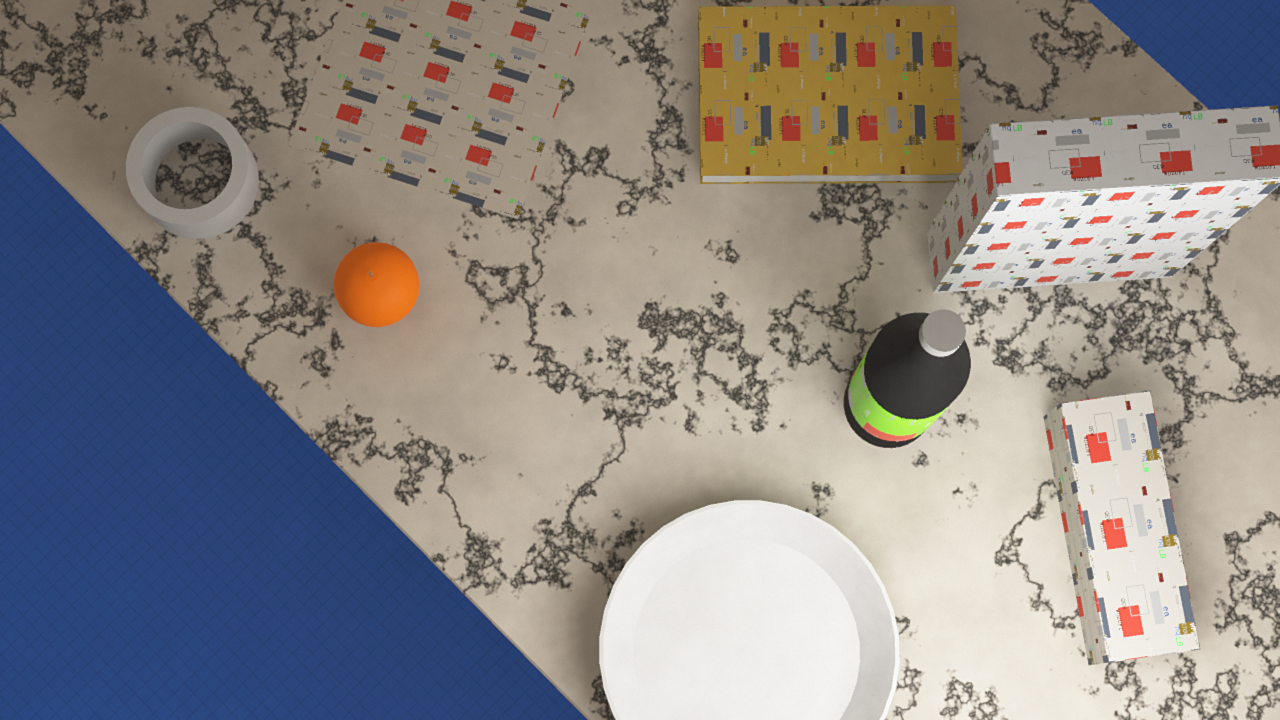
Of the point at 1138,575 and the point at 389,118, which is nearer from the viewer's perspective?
the point at 1138,575

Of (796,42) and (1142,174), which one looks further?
(796,42)

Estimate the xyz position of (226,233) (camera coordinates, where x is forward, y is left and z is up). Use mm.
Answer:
(1664, 354, 108)

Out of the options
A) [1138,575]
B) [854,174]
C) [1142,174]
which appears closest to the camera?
[1142,174]

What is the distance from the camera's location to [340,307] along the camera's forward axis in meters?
1.65

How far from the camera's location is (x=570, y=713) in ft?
7.48

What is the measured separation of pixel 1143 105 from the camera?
66.43 inches

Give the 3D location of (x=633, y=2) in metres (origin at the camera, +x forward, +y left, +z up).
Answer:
(1.704, 0.006, 0.313)

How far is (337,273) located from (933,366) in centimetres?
51.4

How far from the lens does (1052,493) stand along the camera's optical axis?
5.325 feet

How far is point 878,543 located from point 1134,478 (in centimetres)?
21.4

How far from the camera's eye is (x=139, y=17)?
1701 mm

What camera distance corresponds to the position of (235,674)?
7.509ft

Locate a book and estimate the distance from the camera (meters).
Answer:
(829,94), 1.663 meters

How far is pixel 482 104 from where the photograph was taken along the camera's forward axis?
1.69 metres

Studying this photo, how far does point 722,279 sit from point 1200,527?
449mm

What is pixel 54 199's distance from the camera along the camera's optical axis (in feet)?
7.87

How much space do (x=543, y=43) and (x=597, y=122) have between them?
8.6 cm
